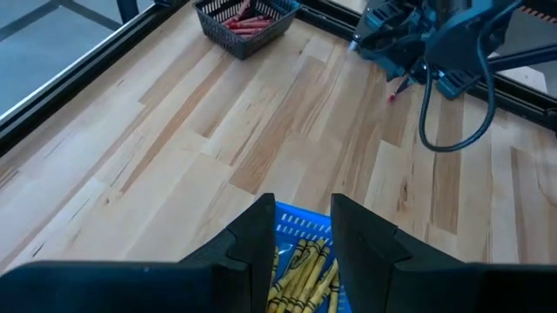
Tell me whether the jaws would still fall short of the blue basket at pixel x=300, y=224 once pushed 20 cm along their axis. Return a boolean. False
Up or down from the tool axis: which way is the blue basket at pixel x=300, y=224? Down
